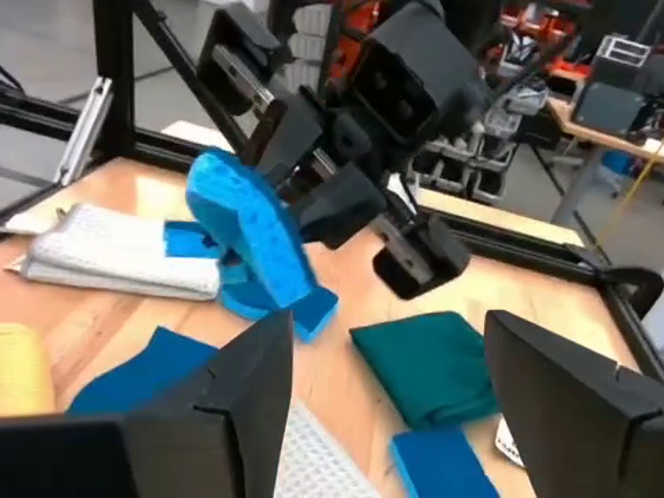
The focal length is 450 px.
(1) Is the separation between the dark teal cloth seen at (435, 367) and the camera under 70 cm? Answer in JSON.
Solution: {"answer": true}
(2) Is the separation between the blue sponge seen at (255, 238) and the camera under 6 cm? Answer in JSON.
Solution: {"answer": false}
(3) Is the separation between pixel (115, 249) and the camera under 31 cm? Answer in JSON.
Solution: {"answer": false}
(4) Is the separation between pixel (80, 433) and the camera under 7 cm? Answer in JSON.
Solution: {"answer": true}
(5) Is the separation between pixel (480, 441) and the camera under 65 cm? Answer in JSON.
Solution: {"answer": true}
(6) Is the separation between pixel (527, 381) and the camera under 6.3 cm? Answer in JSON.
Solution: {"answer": false}
